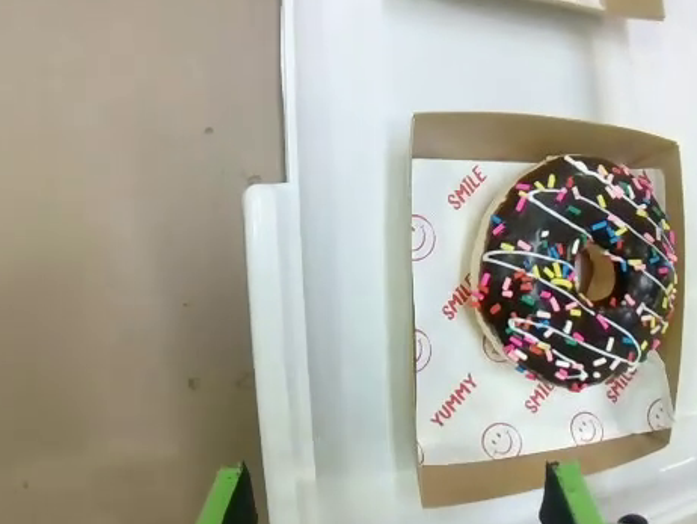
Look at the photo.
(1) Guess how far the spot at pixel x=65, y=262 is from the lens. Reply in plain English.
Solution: In camera coordinates, the spot at pixel x=65, y=262 has a depth of 19.2 centimeters.
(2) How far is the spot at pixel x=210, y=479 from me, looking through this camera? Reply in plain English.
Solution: In this image, the depth of the spot at pixel x=210, y=479 is roughly 19.9 centimeters.
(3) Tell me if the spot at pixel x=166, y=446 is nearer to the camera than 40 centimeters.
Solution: yes
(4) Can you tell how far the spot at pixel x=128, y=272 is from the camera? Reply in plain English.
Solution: The depth of the spot at pixel x=128, y=272 is 19.4 centimeters.
